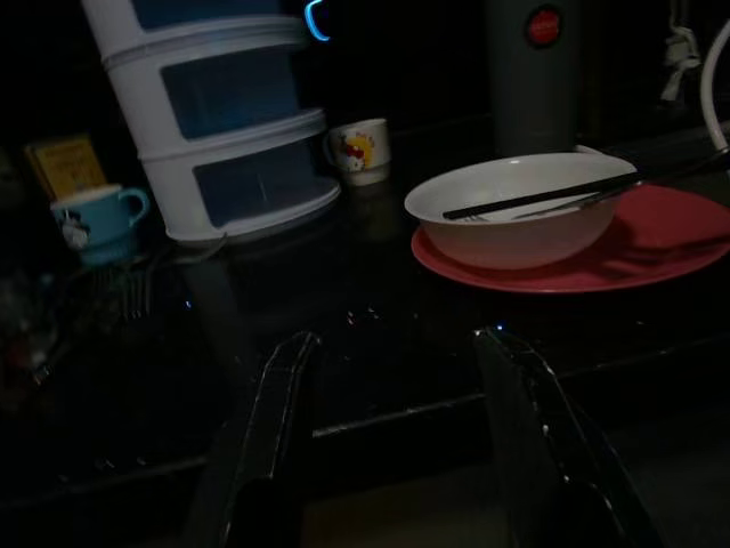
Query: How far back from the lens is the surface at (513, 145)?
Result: Approx. 0.637 m
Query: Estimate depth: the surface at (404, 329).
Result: Approx. 0.296 m
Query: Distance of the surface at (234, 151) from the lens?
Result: Approx. 0.497 m
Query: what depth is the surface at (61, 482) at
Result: Approx. 0.232 m
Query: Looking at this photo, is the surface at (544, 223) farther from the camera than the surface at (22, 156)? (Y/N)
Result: N
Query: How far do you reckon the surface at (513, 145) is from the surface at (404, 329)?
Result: Approx. 0.438 m
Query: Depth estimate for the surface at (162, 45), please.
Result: Approx. 0.452 m
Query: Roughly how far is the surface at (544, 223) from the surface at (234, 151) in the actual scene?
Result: Approx. 0.348 m
